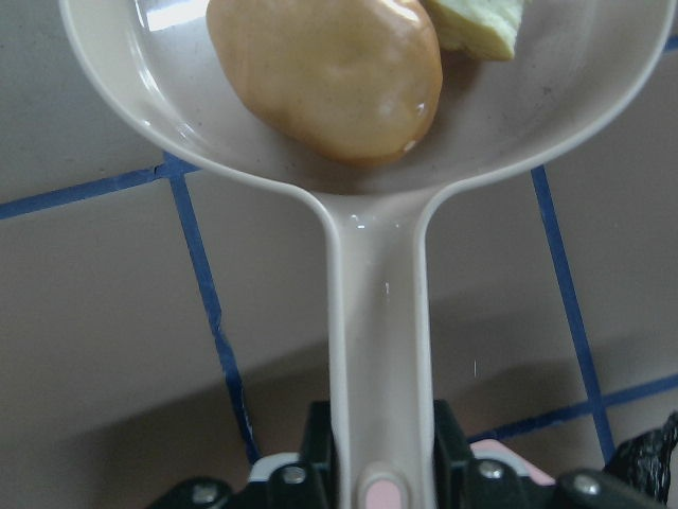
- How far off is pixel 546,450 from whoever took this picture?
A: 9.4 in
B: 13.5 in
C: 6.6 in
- B
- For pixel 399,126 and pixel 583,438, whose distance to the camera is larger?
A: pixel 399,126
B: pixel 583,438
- B
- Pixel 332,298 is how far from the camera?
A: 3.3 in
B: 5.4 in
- B
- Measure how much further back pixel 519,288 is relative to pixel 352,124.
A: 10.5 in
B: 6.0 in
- B
